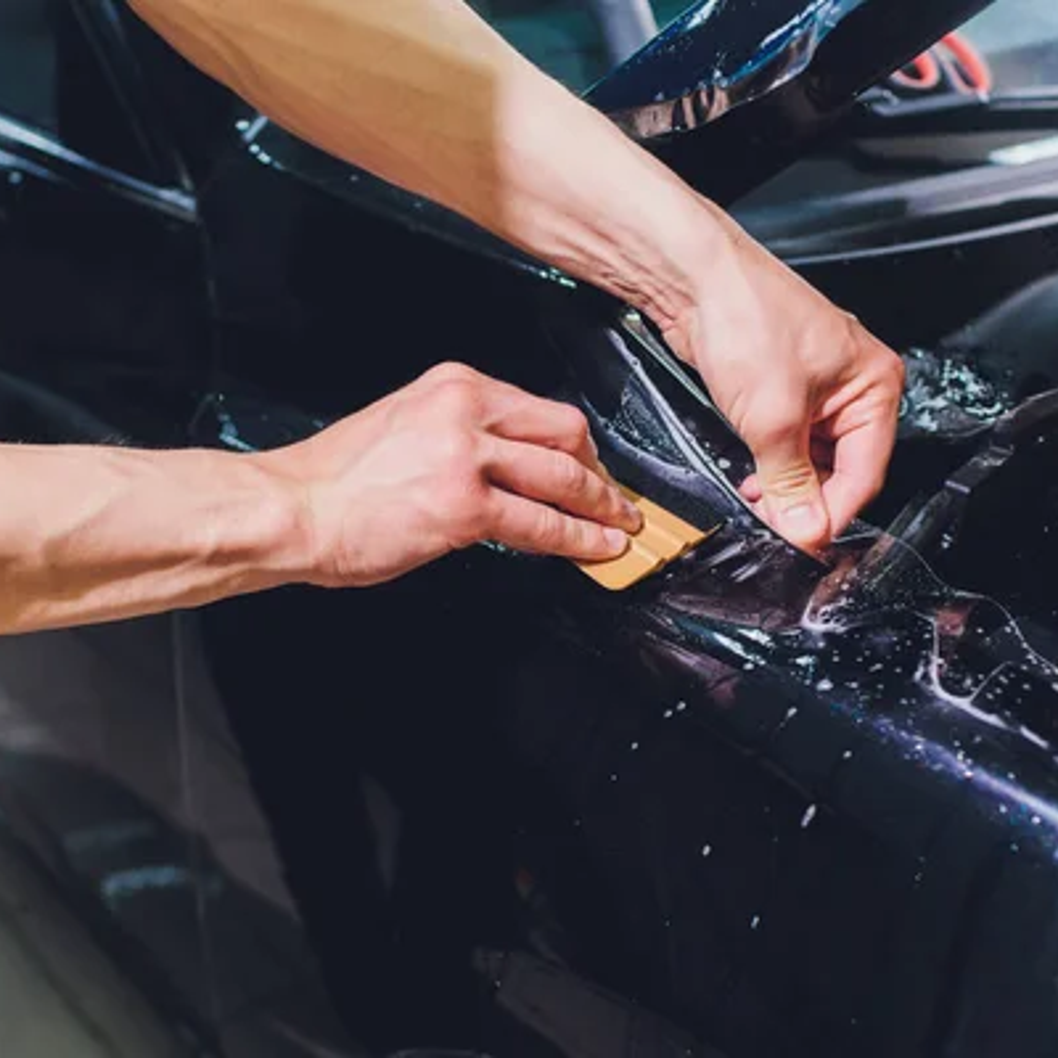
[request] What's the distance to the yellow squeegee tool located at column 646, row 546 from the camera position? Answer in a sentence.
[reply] The camera is 927 millimetres from the yellow squeegee tool located at column 646, row 546.
